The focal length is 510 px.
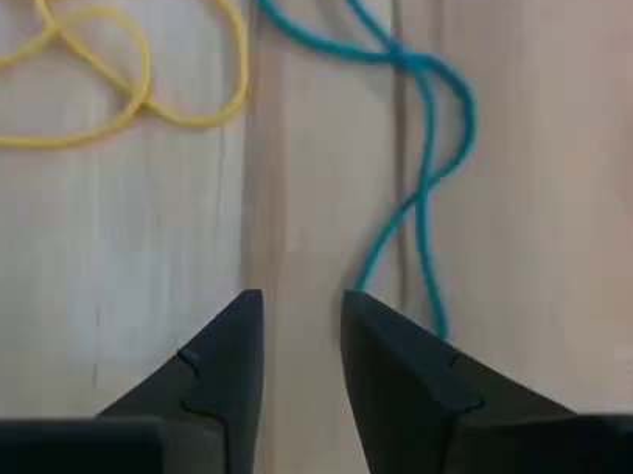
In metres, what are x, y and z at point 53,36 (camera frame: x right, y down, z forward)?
(-0.074, -0.056, 0.134)

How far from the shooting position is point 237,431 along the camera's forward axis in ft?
0.199

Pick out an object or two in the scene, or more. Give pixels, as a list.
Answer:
- blue rubber band [425,184]

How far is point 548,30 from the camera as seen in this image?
0.166m

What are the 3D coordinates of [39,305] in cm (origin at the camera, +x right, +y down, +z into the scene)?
(-7.0, 1.7, 12.2)

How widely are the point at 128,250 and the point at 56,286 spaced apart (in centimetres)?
2.0

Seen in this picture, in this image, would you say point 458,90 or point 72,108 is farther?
point 458,90

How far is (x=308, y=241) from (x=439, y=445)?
79mm

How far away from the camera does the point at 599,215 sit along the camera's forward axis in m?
0.157

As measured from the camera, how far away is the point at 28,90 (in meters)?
0.130

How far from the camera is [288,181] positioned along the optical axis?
14.0cm

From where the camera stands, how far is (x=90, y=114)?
13.3 cm

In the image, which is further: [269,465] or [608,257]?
[608,257]

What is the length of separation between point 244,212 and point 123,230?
3.2 cm

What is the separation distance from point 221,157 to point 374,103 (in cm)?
4.7

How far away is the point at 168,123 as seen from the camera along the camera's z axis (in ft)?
0.448

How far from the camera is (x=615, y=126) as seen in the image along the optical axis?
0.537 feet
